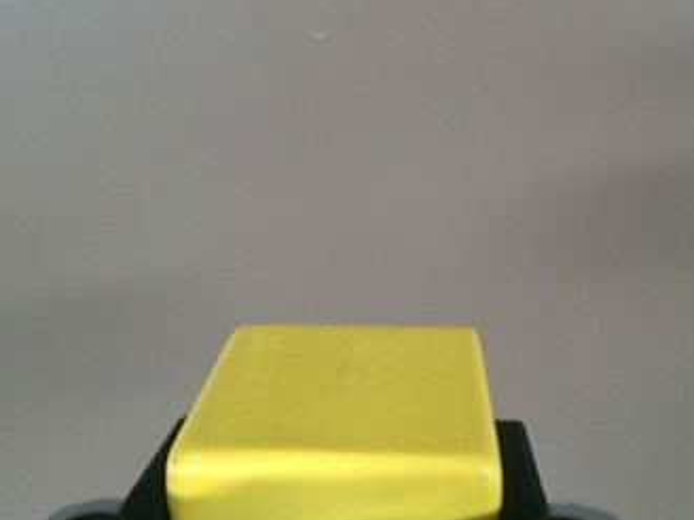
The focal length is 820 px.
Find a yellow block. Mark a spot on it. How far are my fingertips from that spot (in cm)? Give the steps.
Where the fingertips would meet: at (355, 466), depth ≈ 16.4 cm
Yellow block: at (335, 476), depth ≈ 12.5 cm
Ahead = object depth - fingertip depth = 12.5 - 16.4 = -3.9 cm
Right of the fingertips ≈ 0.0 cm
Down from the fingertips ≈ -1.3 cm
Total distance = √(ahead² + right² + down²) = √((-3.9)² + 0.0² + (-1.3)²) = 4.1 cm
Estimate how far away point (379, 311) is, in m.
0.498
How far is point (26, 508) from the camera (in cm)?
54.1
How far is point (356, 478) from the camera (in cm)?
12.5
